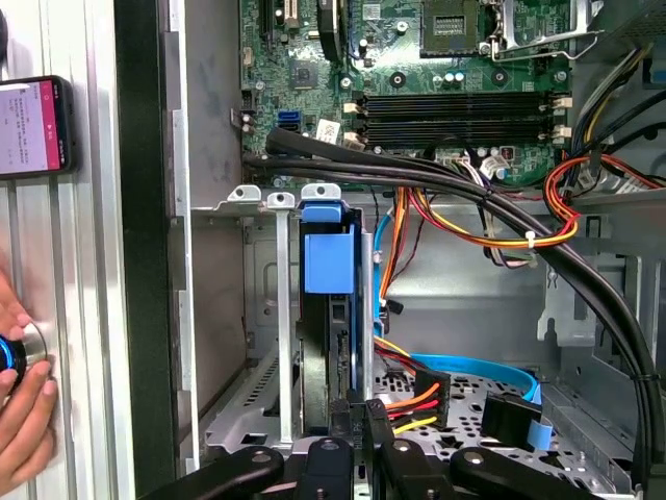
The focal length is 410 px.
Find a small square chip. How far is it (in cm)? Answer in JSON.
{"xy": [304, 75], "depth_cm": 31.5}
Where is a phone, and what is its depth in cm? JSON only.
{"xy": [35, 104], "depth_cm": 33.9}
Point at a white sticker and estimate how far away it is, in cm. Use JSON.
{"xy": [327, 129], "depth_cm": 24.9}
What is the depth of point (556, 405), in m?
0.28
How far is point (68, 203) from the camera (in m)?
0.36
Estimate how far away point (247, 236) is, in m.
0.34
